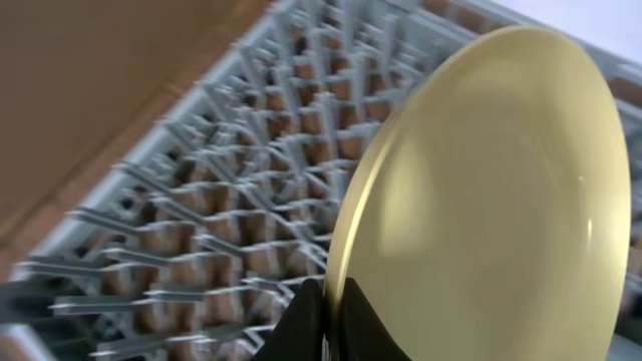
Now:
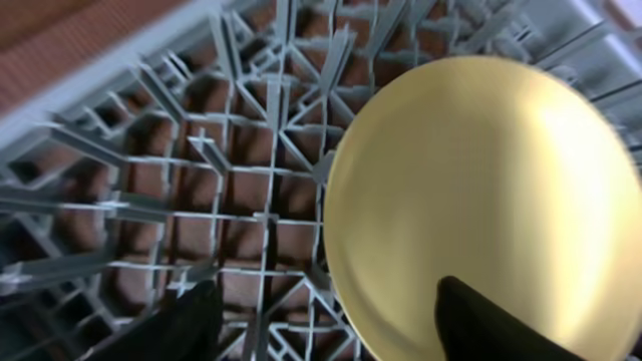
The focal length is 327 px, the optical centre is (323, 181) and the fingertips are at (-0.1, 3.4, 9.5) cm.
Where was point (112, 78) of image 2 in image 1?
[122, 181]
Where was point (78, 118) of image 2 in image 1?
[106, 211]
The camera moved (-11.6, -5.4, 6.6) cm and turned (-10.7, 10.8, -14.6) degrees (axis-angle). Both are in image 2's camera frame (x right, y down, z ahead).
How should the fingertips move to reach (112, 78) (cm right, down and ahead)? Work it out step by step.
Match in image 1: (122, 181)
Lens distortion: small
Without the rotation = (122, 181) rotated by (10.7, -10.8, 14.6) degrees = (32, 45)
Disparity in x = 32 - 112 = -80 px
Pixels from centre = 32 - 323 = -291 px
Depth = (focal length * move right - pixels from centre * move ahead) / disparity = (327 * (-11.6) - (-291) * 6.6) / (-80) = (-3793.2 - (-1920.6)) / (-80) = -1872.6 / (-80) = 23.4 cm
Right of the camera: about -15.3 cm
Down from the camera: about -7.4 cm
Offset = (right, down, depth) - fingertips = (-15.3, -7.4, 23.4) - (-0.1, 3.4, 9.5) = (-15.2, -10.8, 13.9) cm
Would closing now pinch that exact spot? no
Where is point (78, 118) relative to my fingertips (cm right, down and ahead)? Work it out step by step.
Match in image 1: (106, 211)
Lens distortion: small
Without the rotation = (106, 211) rotated by (10.7, -10.8, 14.6) degrees = (6, 75)
Disparity in x = 6 - 78 = -72 px
Pixels from centre = 6 - 323 = -317 px
Depth = (focal length * move right - pixels from centre * move ahead) / disparity = (327 * (-11.6) - (-317) * 6.6) / (-72) = (-3793.2 - (-2092.2)) / (-72) = -1701 / (-72) = 23.6 cm
Right of the camera: about -18.0 cm
Down from the camera: about -4.6 cm
Offset = (right, down, depth) - fingertips = (-18.0, -4.6, 23.6) - (-0.1, 3.4, 9.5) = (-17.9, -8.0, 14.1) cm
Would closing now pinch that exact spot? no
